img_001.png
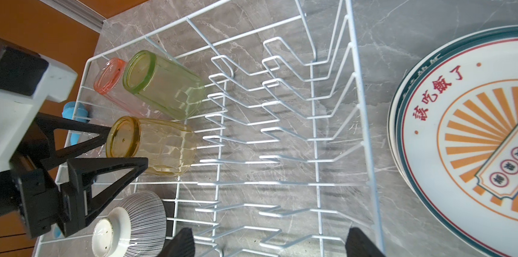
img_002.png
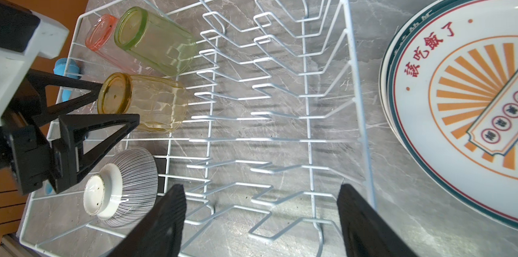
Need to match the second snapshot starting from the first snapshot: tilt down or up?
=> down
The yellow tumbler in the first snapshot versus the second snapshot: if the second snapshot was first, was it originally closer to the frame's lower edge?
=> no
